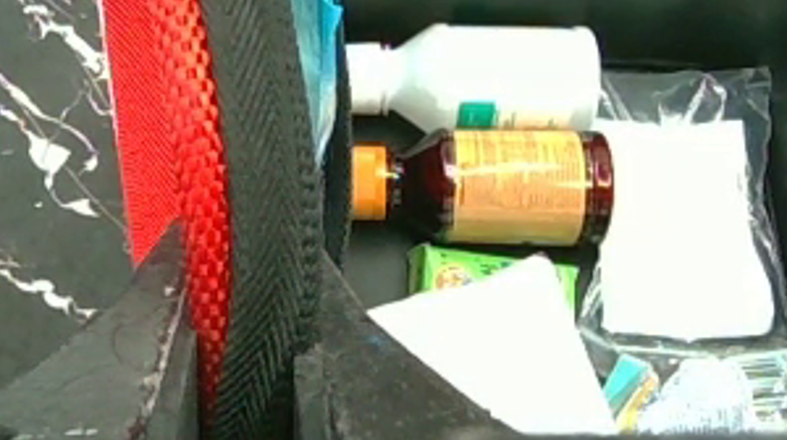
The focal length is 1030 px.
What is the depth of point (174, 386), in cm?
9.2
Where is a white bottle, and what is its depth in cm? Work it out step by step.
Position in the image: (457, 74)
Edges: (473, 27), (473, 127)
Size in the image = 127 - 27 = 100 px
Physical size ≈ 4.0 cm
Distance = focal length × physical size / size in the image = 1030 × 4.0 / 100 = 41.2 cm
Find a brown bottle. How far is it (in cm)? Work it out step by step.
Position in the image: (470, 184)
Edges: (482, 132), (482, 242)
Size in the image = 242 - 132 = 110 px
Physical size ≈ 4.1 cm
Distance = focal length × physical size / size in the image = 1030 × 4.1 / 110 = 38.4 cm
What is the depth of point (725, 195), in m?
0.392
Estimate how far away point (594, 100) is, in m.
0.397
